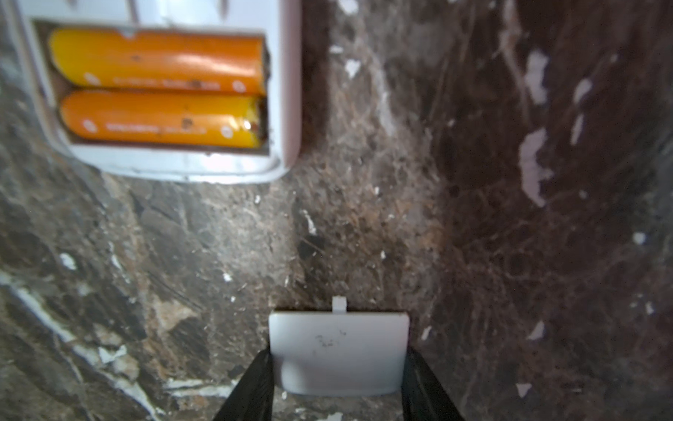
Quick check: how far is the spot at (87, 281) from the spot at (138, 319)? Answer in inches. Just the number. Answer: 0.8
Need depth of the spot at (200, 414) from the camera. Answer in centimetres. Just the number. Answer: 10.6
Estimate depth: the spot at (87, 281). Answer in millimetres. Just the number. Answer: 84
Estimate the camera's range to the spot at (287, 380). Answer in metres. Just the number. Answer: 0.089
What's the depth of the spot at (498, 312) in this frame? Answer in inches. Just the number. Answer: 3.4
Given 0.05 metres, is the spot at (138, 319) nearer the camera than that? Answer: nope
